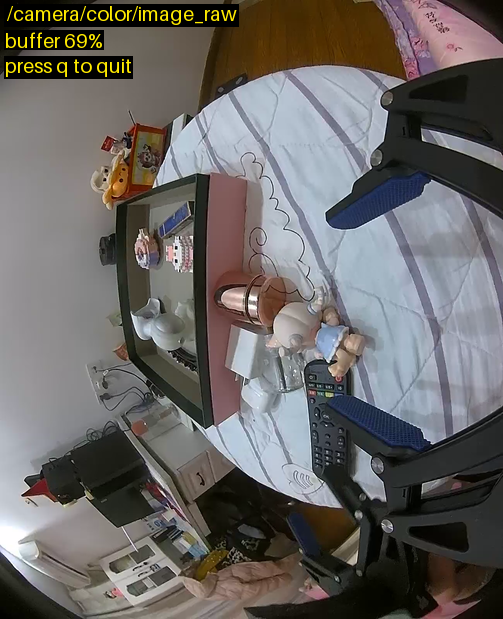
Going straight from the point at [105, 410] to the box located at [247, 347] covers 127.7 centimetres.
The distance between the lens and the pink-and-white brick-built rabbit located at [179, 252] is 25.3 centimetres.
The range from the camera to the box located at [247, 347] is 23.5 centimetres.
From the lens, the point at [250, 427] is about 29.5 centimetres away.
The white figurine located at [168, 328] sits 25.0 centimetres from the camera.
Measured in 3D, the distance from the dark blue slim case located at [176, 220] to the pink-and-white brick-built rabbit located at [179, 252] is 4.9 centimetres.
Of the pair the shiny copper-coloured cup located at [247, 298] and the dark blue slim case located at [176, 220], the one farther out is the dark blue slim case.
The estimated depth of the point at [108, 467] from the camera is 77.7 centimetres.
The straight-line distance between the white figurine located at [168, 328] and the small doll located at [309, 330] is 15.8 centimetres.
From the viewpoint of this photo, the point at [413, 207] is 12.9 centimetres away.
